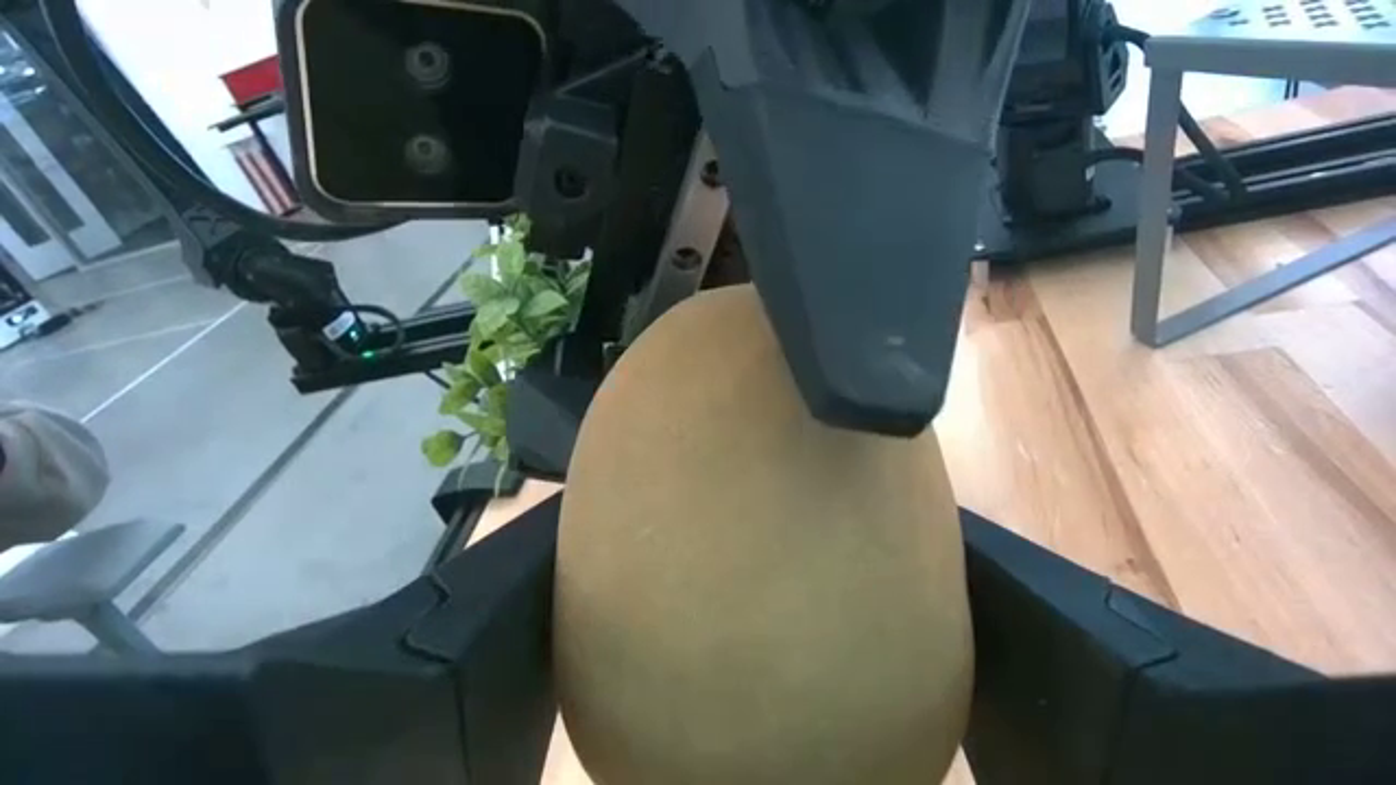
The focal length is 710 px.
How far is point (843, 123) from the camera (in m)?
0.07
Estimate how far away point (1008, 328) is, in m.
0.42
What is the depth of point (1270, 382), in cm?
32.4
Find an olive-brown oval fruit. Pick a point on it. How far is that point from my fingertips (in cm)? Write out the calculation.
Where the fingertips would meet: at (760, 518), depth ~ 10.9 cm
Olive-brown oval fruit: at (764, 644), depth ~ 7.0 cm
Forward = object depth - fingertip depth = 7.0 - 10.9 = -3.9 cm
Right of the fingertips ~ -0.3 cm
Down from the fingertips ~ 0.6 cm
Total distance = sqrt(forward**2 + right**2 + down**2) = sqrt((-3.9)**2 + (-0.3)**2 + 0.6**2) = 4.0 cm
